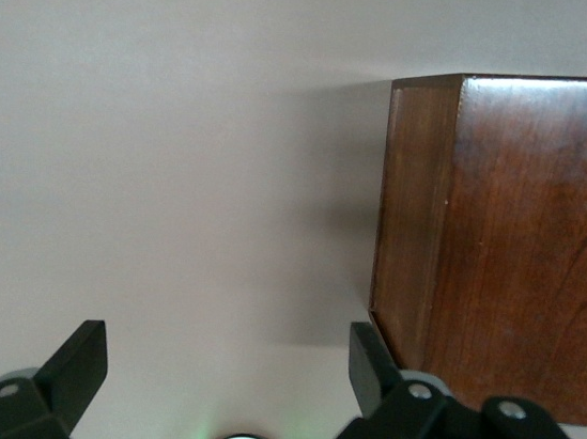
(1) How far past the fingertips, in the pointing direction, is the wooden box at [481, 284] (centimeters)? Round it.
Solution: ~22 centimetres
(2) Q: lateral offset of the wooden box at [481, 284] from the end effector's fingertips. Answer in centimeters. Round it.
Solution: Right by 23 centimetres
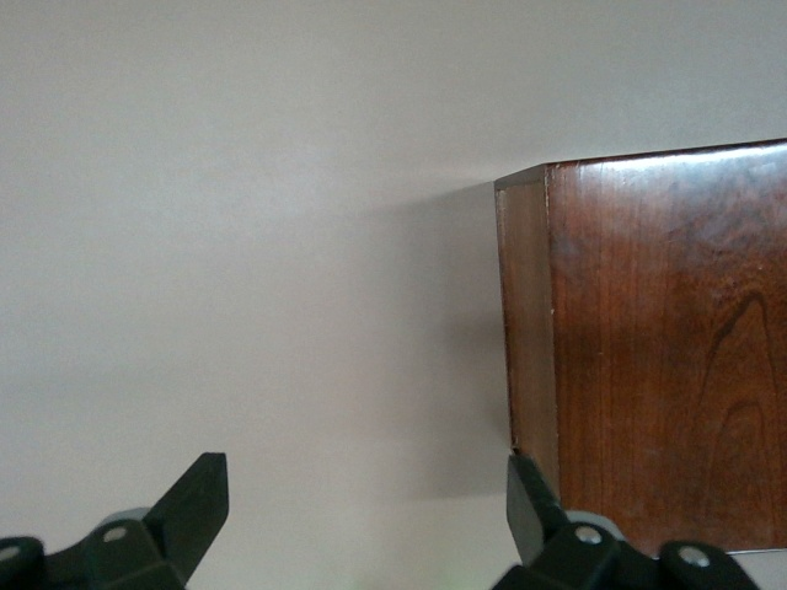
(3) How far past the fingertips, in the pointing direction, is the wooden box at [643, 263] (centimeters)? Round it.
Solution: ~21 centimetres
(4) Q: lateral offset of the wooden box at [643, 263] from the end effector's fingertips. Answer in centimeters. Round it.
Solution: Right by 20 centimetres
